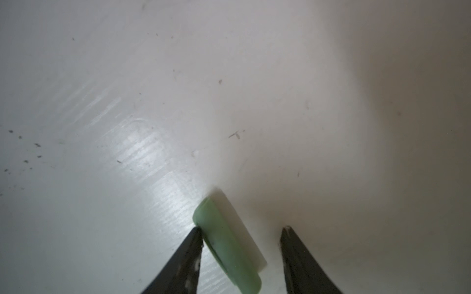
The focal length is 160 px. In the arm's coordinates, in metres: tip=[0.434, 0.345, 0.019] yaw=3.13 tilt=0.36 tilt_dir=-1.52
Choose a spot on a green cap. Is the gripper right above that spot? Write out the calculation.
Green cap: pixel (224, 236)
Spot straight below the gripper: (240, 230)
Gap right in the image ≈ -0.009 m
Gap up in the image ≈ 0.000 m
Image right, in the arm's axes = (cos(yaw), sin(yaw)) = (cos(3.13), sin(3.13)) = (-1.000, 0.012)
Image up, in the arm's axes = (-sin(yaw), cos(yaw)) = (-0.012, -1.000)
Move = gap right × image right + gap up × image up = -0.009 × (-1.000, 0.012) + 0.000 × (-0.012, -1.000) = (0.009, 0.000) m
Goal = tip + move = (0.434, 0.345) + (0.009, 0.000) = (0.443, 0.345) m
Distance to move = √(0.009² + 0.000²) = 0.009 m
Lined up (within 0.02 m)? 0.009 < 0.02, so yes
